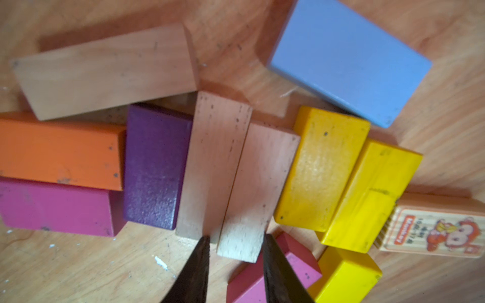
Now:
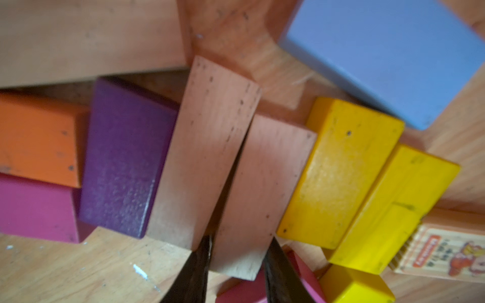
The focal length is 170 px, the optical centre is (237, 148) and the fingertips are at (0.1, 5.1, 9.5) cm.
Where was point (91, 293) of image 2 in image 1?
[119, 284]
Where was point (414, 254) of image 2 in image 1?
[394, 233]
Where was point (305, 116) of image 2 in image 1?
[292, 121]
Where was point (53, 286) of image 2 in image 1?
[87, 279]
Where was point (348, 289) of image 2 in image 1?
[339, 267]
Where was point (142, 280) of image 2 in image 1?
[163, 271]
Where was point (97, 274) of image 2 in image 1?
[124, 267]
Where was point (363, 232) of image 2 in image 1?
[348, 216]
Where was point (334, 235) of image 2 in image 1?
[323, 219]
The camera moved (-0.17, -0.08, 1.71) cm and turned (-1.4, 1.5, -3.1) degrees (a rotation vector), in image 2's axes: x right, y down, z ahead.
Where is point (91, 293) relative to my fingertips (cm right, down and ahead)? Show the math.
In image 1: (119, 284)
Lens distortion: small
With the camera's turn undone = (119, 284) rotated by (1.4, -1.5, 3.1) degrees = (107, 273)
Disparity in y = 273 − 293 = -20 px
Pixels from centre = 273 − 148 = 125 px
Depth = (focal length × move down − pixels from centre × move ahead) ÷ disparity = (170 × (-0.08) − 125 × 1.71) ÷ (-20) = (-13.6 − 213.75) ÷ (-20) = -227.35 ÷ (-20) = 11.4 cm
Right of the camera ≈ -9.8 cm
Down from the camera ≈ 9.1 cm
From the fingertips = (right, down, depth) − fingertips = (-9.8, 9.1, 11.4) − (0.1, 5.1, 9.5) = (-9.9, 4.0, 1.9) cm
Would closing now pinch that exact spot? no
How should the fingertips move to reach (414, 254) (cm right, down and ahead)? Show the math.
In image 1: (394, 233)
Lens distortion: small
With the camera's turn undone = (394, 233) rotated by (1.4, -1.5, 3.1) degrees = (380, 234)
Disparity in x = 380 − 414 = -34 px
Pixels from centre = 380 − 237 = 143 px
Depth = (focal length × move right − pixels from centre × move ahead) ÷ disparity = (170 × (-0.17) − 143 × 1.71) ÷ (-34) = (-28.9 − 244.53) ÷ (-34) = -273.43 ÷ (-34) = 8.0 cm
Right of the camera ≈ 8.3 cm
Down from the camera ≈ 4.7 cm
From the fingertips = (right, down, depth) − fingertips = (8.3, 4.7, 8.0) − (0.1, 5.1, 9.5) = (8.2, -0.4, -1.5) cm
Would closing now pinch that exact spot? no
